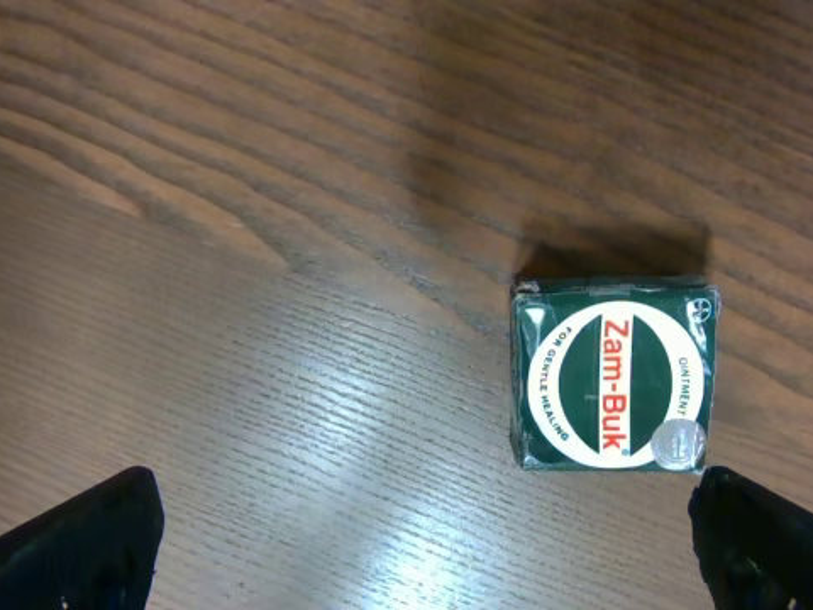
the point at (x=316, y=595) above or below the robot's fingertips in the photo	below
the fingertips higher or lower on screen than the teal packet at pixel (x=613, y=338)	lower
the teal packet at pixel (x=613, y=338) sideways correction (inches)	right 2.4
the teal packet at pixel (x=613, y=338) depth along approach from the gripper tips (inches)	3.2
